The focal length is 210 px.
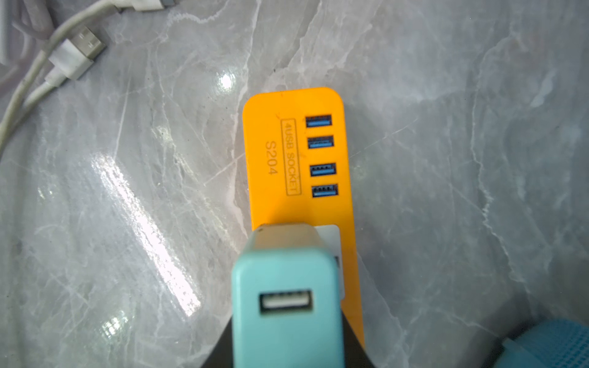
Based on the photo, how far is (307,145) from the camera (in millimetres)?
99

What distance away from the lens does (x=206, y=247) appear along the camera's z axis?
129 millimetres

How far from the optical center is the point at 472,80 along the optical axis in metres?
0.127

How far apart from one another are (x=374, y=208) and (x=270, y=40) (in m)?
0.117

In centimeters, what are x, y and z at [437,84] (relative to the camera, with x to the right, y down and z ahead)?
(9.2, -5.5, 12.8)

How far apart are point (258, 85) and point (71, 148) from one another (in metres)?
0.124

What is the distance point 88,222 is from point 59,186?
0.028 m

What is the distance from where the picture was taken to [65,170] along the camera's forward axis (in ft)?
0.426

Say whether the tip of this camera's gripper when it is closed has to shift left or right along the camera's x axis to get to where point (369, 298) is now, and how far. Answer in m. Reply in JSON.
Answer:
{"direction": "right", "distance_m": 0.050}

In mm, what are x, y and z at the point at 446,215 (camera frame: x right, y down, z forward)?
(98, 21, 128)

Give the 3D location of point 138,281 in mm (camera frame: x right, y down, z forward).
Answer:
(-94, 60, 130)

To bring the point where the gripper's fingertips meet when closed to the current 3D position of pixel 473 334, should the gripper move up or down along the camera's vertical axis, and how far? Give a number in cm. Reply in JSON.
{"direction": "down", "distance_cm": 3.9}

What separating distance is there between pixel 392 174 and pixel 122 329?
0.630 feet

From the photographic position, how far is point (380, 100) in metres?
0.128

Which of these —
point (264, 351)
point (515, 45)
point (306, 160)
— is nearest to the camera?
point (264, 351)

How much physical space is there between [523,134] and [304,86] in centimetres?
13.8

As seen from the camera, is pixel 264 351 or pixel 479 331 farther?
pixel 479 331

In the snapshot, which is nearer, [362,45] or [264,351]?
[264,351]

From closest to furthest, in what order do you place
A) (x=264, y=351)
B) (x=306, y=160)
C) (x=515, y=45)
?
(x=264, y=351) < (x=306, y=160) < (x=515, y=45)

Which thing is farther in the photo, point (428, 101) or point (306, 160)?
point (428, 101)

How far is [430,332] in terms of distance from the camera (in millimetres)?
128

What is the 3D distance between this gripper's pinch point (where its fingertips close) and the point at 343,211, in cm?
4.5

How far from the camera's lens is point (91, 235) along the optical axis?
0.426ft

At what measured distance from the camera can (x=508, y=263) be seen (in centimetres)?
12.7

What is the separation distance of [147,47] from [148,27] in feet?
0.039

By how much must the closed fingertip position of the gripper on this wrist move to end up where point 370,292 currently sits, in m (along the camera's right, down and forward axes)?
(0.051, 0.015, 0.033)

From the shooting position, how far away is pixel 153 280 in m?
0.130
